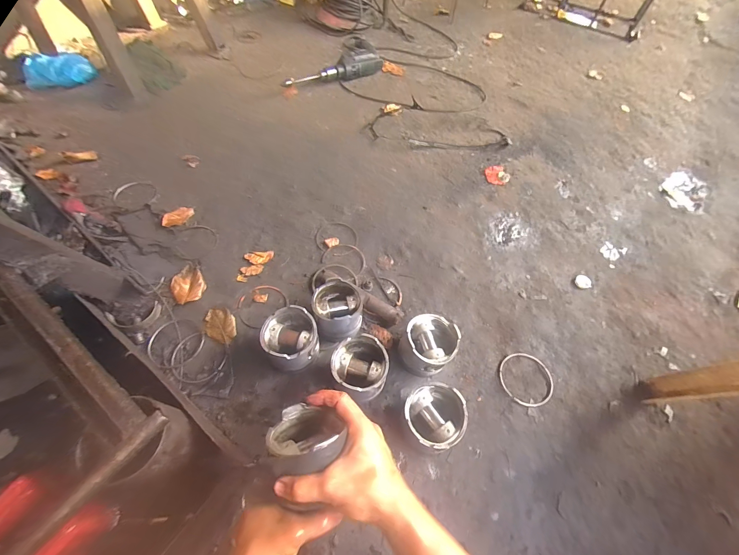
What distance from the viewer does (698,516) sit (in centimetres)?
49.6

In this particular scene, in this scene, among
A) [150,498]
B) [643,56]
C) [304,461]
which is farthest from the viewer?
[643,56]

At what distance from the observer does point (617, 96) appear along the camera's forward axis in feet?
3.82

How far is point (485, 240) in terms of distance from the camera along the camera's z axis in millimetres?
775

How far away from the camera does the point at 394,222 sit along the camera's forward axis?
2.600ft

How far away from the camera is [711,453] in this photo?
55.1cm

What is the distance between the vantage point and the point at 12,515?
378mm

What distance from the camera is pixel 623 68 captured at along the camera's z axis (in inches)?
50.60

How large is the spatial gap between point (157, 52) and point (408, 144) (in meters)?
0.85

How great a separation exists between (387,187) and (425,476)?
2.130 feet

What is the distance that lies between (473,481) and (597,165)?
0.93 metres

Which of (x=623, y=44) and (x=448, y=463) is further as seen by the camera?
(x=623, y=44)

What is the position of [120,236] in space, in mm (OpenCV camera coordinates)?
(-542, -89, 693)

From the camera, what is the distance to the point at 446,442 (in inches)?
18.60

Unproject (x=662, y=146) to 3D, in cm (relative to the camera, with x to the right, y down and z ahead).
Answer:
(93.9, -41.9, 102.1)

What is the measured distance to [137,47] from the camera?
966 millimetres

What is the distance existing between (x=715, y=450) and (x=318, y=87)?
4.314ft

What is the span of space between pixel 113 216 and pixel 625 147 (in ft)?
4.71

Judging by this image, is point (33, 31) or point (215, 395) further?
point (33, 31)

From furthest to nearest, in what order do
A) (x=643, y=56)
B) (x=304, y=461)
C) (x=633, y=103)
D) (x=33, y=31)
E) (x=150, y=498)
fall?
(x=643, y=56)
(x=633, y=103)
(x=33, y=31)
(x=150, y=498)
(x=304, y=461)

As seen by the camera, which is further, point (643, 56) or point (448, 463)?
point (643, 56)

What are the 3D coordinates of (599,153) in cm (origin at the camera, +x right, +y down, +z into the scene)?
(70.4, -37.9, 97.6)

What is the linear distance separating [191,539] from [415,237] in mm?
674
